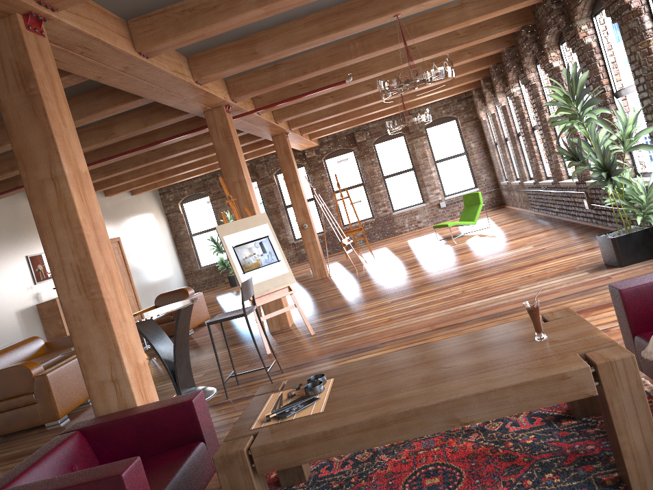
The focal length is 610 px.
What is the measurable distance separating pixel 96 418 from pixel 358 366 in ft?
5.43

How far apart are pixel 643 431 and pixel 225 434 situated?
306cm

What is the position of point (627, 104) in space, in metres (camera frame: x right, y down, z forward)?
(3.47, -1.62, 6.97)

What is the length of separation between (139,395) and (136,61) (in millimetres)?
2883

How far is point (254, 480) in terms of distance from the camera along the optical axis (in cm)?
259

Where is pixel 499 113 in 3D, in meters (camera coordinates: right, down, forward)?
(4.12, -3.14, 14.43)

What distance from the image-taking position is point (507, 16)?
28.9 ft

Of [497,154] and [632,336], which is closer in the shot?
[632,336]

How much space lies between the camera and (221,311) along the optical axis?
12103 mm

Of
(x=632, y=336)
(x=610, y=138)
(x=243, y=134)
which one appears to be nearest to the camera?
(x=632, y=336)

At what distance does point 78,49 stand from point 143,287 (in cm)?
1125

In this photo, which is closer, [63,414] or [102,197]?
[63,414]

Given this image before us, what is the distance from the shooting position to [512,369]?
2573 mm

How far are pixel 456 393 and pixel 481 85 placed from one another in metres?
13.2

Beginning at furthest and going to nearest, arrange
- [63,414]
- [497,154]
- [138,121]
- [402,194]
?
[402,194], [497,154], [138,121], [63,414]

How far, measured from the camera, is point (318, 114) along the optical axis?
1217cm

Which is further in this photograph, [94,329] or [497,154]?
[497,154]

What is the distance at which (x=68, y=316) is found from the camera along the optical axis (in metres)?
3.74

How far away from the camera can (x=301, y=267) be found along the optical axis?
16.4 metres

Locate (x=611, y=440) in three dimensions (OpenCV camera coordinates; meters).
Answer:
(1.15, 0.78, 2.49)

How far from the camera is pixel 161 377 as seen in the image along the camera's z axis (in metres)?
7.42

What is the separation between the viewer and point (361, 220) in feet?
56.7

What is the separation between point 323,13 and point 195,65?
147 cm
